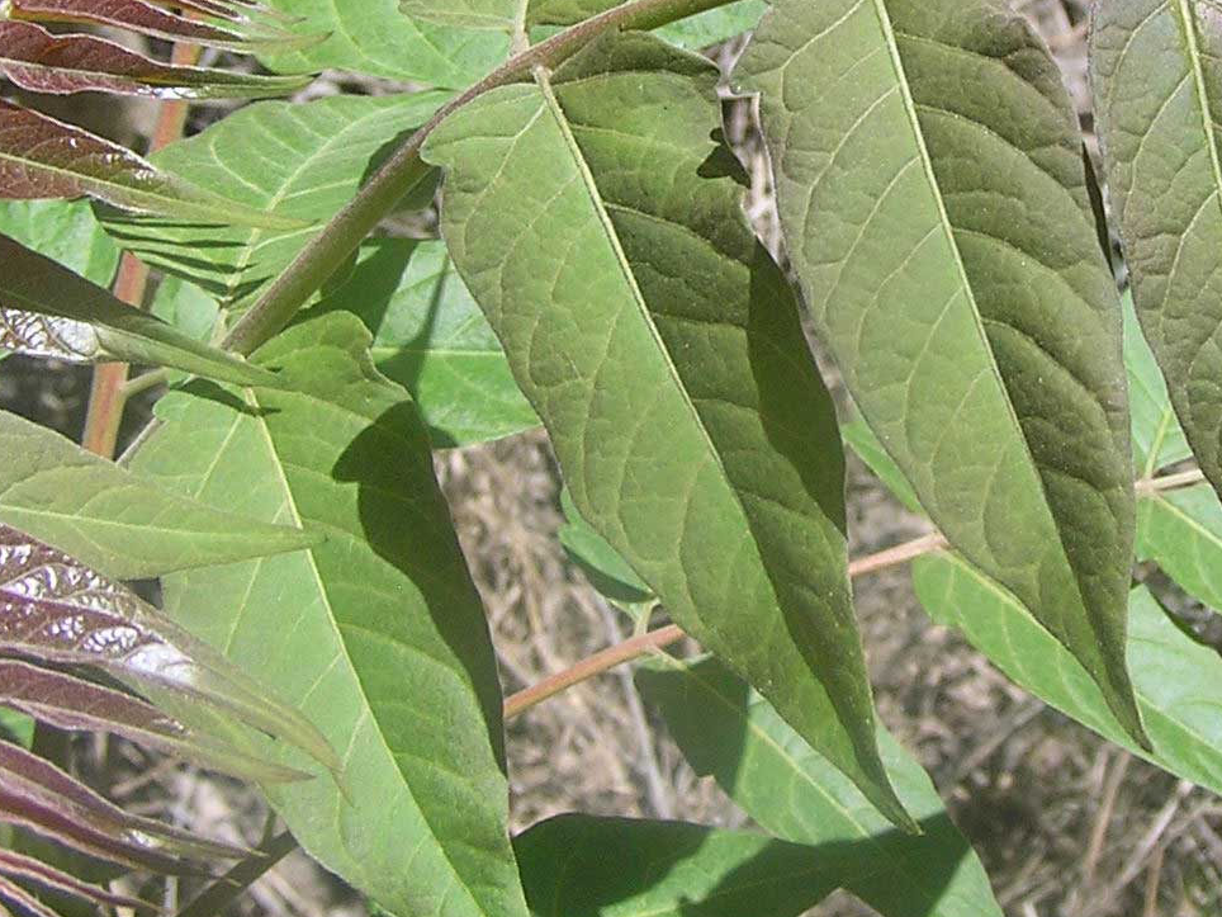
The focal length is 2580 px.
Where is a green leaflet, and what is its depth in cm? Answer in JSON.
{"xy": [671, 369], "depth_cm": 30.0}
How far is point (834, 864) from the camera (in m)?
0.41
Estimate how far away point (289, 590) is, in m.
0.33
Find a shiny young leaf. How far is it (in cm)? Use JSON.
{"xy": [961, 273], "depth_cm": 29.5}
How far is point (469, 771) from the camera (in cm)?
31.7
